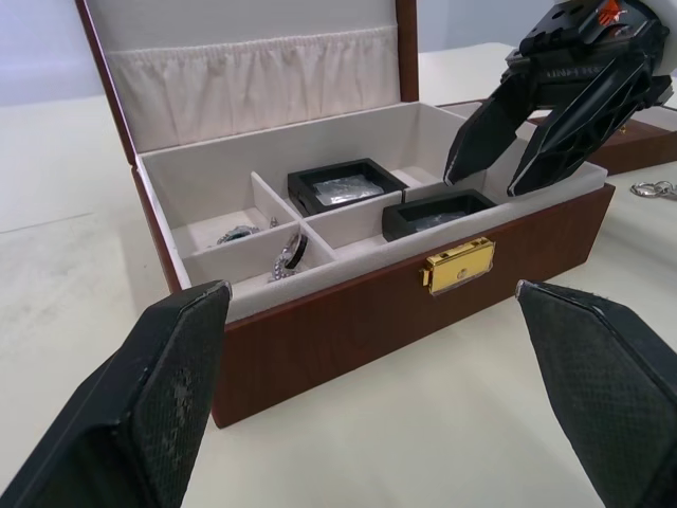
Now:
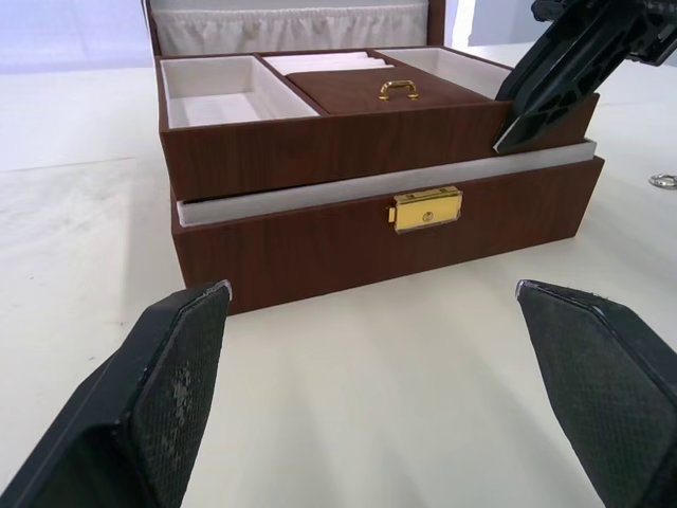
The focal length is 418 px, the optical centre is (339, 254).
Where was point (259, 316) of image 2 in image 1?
[289, 408]
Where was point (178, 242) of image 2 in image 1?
hidden
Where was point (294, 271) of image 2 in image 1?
[324, 353]
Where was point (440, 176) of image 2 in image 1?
[468, 228]
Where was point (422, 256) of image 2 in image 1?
[451, 310]
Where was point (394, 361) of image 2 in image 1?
[454, 444]
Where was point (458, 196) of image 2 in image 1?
[490, 247]
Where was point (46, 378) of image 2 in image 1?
out of view
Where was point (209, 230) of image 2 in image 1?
[232, 330]
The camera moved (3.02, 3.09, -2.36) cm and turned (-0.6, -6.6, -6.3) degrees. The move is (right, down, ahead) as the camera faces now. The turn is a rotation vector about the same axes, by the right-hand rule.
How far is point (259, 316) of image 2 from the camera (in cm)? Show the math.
Same point in image 1: (289, 408)
Lens distortion: small
With the camera's turn undone = (289, 408) rotated by (0.6, 6.6, 6.3) degrees = (321, 398)
Shift in y = 398 − 316 = 82 px
Pixels from centre = 398 − 254 = 144 px
Depth = (focal length × move down − pixels from centre × move ahead) ÷ shift = (418 × 3.09 − 144 × (-2.36)) ÷ 82 = (1291.62 − (-339.84)) ÷ 82 = 1631.46 ÷ 82 = 19.9 cm
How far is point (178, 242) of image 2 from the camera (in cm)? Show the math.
Same point in image 1: hidden, so can't triangulate
Estimated depth ≈ 16.7 cm
